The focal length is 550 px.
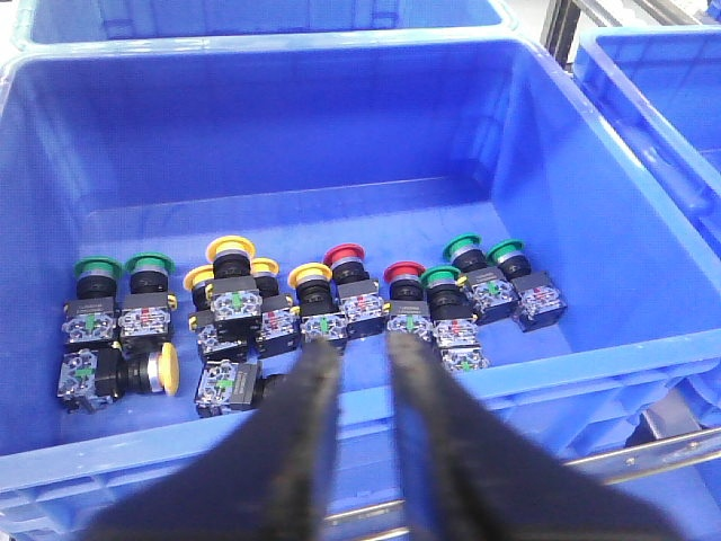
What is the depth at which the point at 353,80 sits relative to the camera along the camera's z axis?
1.565 ft

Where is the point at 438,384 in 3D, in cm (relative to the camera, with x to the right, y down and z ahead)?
(1.3, 2.3, 9.0)

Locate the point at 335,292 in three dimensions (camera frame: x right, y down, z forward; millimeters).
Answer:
(-23, 40, 474)

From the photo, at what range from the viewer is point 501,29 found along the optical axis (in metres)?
0.493

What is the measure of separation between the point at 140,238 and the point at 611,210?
0.394 metres

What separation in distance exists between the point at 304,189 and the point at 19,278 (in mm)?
272

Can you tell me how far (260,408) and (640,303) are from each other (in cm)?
35.5

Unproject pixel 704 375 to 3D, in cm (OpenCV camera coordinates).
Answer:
(21.9, 8.3, 35.5)

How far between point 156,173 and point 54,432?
0.231 metres

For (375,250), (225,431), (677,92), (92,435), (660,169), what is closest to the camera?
(225,431)

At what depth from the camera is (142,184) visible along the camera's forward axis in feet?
1.671

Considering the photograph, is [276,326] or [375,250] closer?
[276,326]

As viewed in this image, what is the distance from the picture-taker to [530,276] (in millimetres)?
475

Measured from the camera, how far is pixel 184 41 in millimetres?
438

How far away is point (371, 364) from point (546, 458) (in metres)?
0.381

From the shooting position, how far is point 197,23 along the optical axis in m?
0.739

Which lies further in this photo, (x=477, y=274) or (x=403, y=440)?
(x=477, y=274)

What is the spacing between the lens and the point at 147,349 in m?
0.417

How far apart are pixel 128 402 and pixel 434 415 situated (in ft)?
1.238

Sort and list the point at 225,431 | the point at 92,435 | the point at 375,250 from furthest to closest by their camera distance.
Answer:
the point at 375,250
the point at 92,435
the point at 225,431

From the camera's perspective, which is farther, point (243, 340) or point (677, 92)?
point (677, 92)

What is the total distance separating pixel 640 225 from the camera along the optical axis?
370 millimetres

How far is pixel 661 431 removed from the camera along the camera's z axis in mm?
409
